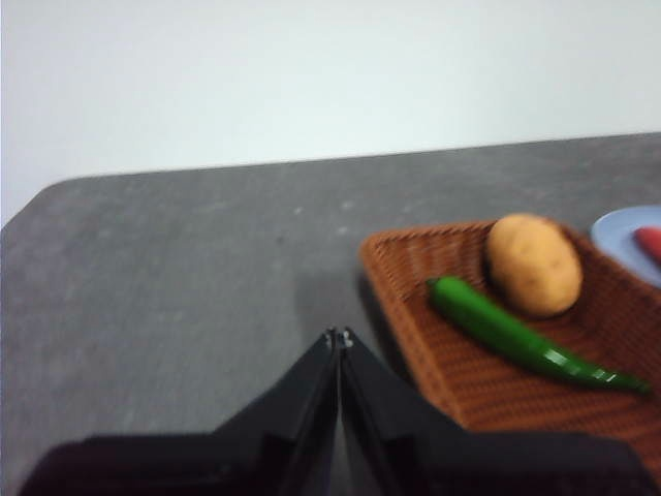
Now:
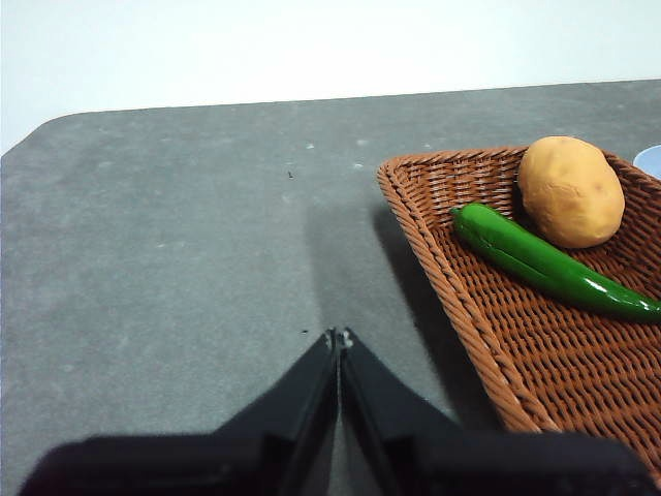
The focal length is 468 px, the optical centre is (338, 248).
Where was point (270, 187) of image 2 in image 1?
[261, 254]
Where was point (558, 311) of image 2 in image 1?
[522, 381]
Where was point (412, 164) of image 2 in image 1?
[391, 240]
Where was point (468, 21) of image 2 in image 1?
[442, 89]
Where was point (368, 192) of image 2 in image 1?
[352, 258]
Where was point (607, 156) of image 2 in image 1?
[566, 230]
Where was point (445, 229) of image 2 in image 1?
[422, 298]
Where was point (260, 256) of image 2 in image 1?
[254, 327]
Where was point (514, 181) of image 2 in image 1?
[482, 254]
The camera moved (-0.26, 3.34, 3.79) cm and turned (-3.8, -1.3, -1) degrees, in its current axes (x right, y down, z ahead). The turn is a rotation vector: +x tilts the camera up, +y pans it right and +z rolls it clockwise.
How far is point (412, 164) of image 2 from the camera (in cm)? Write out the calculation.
Match in image 1: (391, 240)
Lens distortion: small
Without the rotation = (391, 240) rotated by (3.8, 1.3, 1) degrees = (402, 210)
Disparity in y = 210 - 164 = 46 px
Pixels from centre = 210 - 248 = -38 px
Depth = (focal length · move down - pixels from centre · move ahead) / disparity = (468 · 3.34 - (-38) · 3.79) / 46 = (1563.12 - (-144.02)) / 46 = 1707.14 / 46 = 37.1 cm
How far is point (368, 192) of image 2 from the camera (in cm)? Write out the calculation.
Match in image 1: (352, 258)
Lens distortion: small
Without the rotation = (352, 258) rotated by (3.8, 1.3, 1) degrees = (363, 227)
Disparity in y = 227 - 192 = 35 px
Pixels from centre = 227 - 248 = -21 px
Depth = (focal length · move down - pixels from centre · move ahead) / disparity = (468 · 3.34 - (-21) · 3.79) / 35 = (1563.12 - (-79.59)) / 35 = 1642.71 / 35 = 46.9 cm
